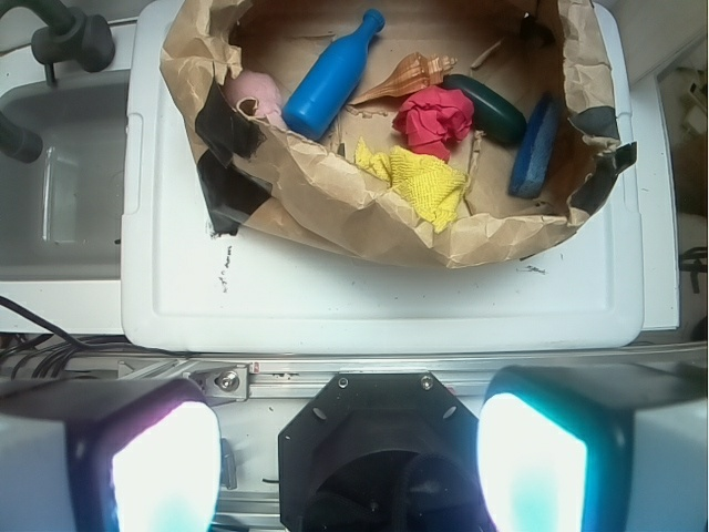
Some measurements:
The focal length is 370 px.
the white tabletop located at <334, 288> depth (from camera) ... 273 mm.
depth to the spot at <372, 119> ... 279 mm.
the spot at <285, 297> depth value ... 273 mm.
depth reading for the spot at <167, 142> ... 281 mm.
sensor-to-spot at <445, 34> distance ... 275 mm.
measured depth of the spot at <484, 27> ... 273 mm.
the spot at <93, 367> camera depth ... 285 mm.
